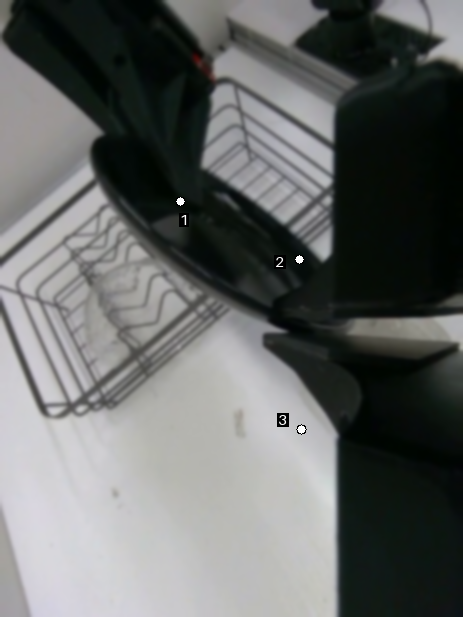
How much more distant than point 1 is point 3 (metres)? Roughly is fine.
Around 0.19 meters deeper.
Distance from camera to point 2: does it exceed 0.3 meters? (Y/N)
N
